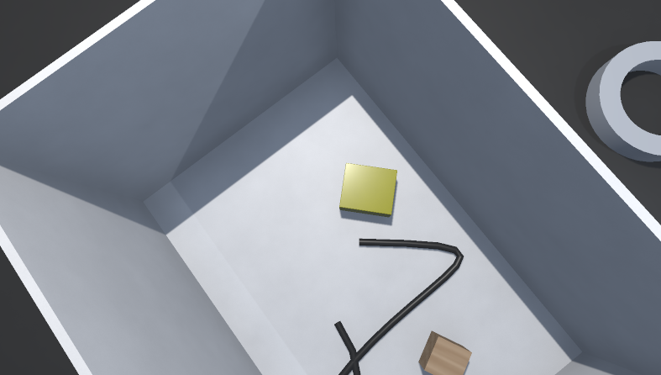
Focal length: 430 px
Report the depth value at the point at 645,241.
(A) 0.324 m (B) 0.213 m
(B)
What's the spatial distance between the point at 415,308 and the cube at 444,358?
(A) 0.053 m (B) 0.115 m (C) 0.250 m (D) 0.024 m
(A)
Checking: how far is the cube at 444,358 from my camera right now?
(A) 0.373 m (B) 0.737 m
(A)
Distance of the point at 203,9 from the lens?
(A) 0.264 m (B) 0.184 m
(A)
